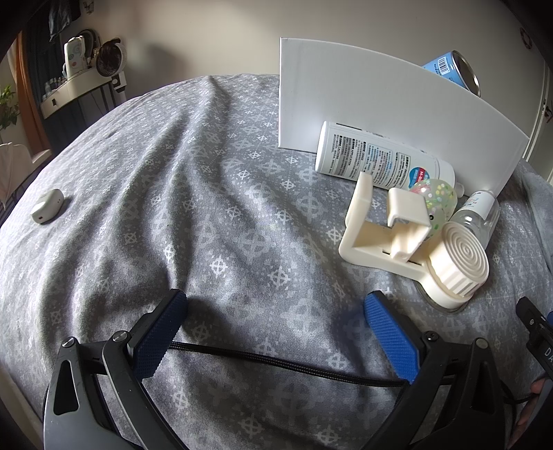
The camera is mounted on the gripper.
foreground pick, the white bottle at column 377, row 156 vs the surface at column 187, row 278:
The surface at column 187, row 278
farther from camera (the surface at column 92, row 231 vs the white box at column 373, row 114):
The white box at column 373, row 114
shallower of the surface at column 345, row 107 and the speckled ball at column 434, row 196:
The speckled ball at column 434, row 196
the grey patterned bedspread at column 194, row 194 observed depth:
155 millimeters
